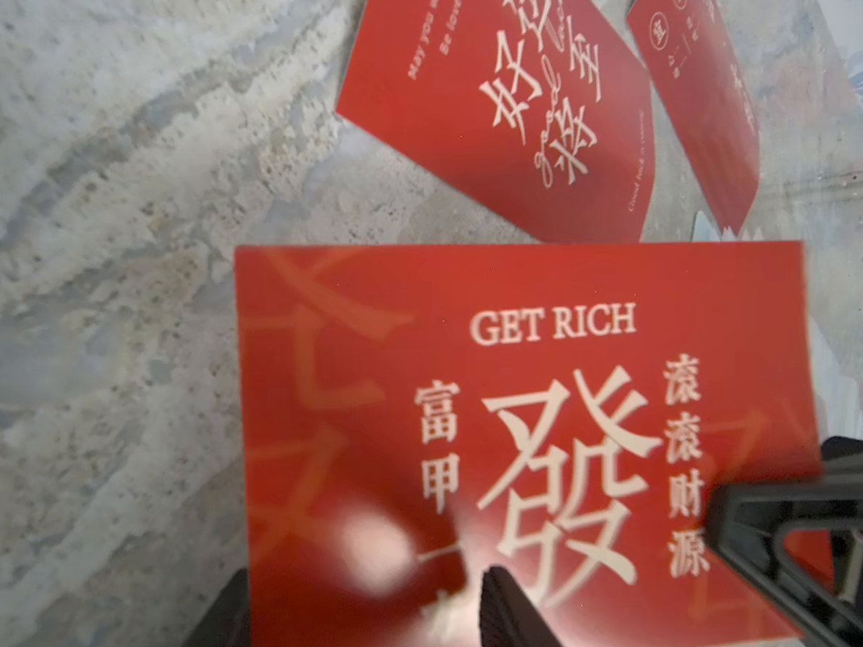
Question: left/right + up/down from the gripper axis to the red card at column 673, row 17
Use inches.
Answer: Move the gripper 5.2 inches to the right and 3.8 inches up.

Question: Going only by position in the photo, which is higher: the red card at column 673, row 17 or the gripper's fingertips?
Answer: In the photo, the red card at column 673, row 17 appears higher than the gripper's fingertips.

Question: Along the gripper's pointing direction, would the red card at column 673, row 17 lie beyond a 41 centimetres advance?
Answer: No.

